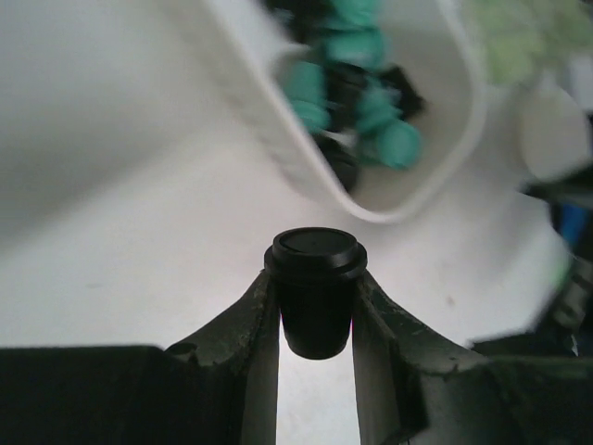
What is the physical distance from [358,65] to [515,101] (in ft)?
0.796

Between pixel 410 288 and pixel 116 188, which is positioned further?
pixel 410 288

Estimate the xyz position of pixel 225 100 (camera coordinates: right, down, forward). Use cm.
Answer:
(-4.9, -8.4, 24.5)

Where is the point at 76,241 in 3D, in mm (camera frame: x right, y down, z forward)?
(-126, 10, 205)

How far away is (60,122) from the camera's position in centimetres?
20.0

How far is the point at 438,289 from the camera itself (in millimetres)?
353

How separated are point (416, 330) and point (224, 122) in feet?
0.656

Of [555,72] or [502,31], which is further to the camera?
[555,72]

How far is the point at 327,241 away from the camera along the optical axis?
131 millimetres

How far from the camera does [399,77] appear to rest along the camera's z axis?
287 millimetres

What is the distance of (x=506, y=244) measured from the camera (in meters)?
0.404

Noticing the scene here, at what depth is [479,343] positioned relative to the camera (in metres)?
0.196

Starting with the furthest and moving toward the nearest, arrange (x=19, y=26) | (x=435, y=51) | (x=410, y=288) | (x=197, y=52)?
(x=410, y=288) > (x=435, y=51) > (x=197, y=52) > (x=19, y=26)

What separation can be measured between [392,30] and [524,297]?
13.38 inches

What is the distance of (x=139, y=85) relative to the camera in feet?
0.718

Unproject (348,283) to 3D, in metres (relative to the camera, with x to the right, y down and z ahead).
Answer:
(0.017, 0.020, 0.121)

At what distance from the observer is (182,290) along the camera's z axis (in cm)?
23.5

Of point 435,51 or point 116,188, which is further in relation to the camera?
point 435,51

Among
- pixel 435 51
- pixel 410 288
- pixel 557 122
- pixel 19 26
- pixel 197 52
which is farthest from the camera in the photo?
pixel 557 122

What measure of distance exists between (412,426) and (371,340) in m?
0.040

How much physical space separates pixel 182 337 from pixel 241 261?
63 mm

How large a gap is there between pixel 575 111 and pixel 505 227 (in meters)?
0.148

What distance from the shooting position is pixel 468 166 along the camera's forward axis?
36.8 cm
